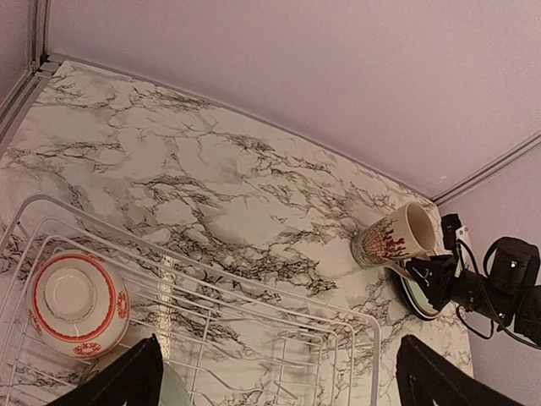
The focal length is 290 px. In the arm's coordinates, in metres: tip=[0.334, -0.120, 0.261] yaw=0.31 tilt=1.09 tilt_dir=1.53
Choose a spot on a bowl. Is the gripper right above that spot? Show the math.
Bowl: at (78, 300)
Going straight down, the gripper lands at: (158, 356)
Error right in the picture ~ -0.090 m
Error up in the picture ~ 0.033 m
Picture right, in the arm's axes = (cos(yaw), sin(yaw)) = (cos(0.31), sin(0.31)) = (0.952, 0.305)
Picture up, in the arm's axes = (-sin(yaw), cos(yaw)) = (-0.305, 0.952)
Move = error right * picture right + error up * picture up = -0.090 * (0.952, 0.305) + 0.033 * (-0.305, 0.952) = (-0.096, 0.004) m
New position = tip + move = (0.334, -0.120) + (-0.096, 0.004) = (0.238, -0.116) m
Distance to move = sqrt((-0.096)**2 + 0.004**2) = 0.096 m
Lined up (within 0.02 m)? 0.096 >= 0.02, so no
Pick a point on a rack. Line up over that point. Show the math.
Rack: at (245, 342)
Going straight down, the gripper lands at: (158, 356)
Error right in the picture ~ 0.110 m
Error up in the picture ~ 0.029 m
Picture right, in the arm's axes = (cos(yaw), sin(yaw)) = (cos(0.31), sin(0.31)) = (0.952, 0.305)
Picture up, in the arm's axes = (-sin(yaw), cos(yaw)) = (-0.305, 0.952)
Move = error right * picture right + error up * picture up = 0.110 * (0.952, 0.305) + 0.029 * (-0.305, 0.952) = (0.096, 0.061) m
New position = tip + move = (0.334, -0.120) + (0.096, 0.061) = (0.430, -0.059) m
Distance to move = sqrt(0.096**2 + 0.061**2) = 0.114 m
Lined up before moving (within 0.02 m)? 0.114 >= 0.02, so no
